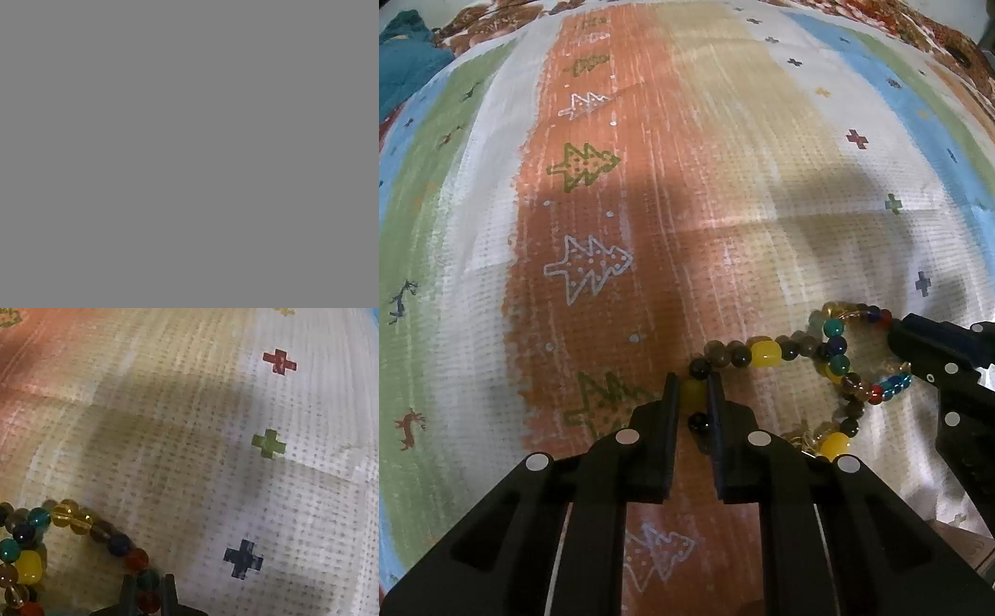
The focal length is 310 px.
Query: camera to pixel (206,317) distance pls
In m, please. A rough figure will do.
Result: 0.18 m
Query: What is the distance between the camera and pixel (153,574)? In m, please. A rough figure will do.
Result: 0.11 m
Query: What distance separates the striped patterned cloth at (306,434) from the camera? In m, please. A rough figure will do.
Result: 0.15 m
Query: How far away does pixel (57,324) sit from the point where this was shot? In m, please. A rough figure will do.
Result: 0.17 m
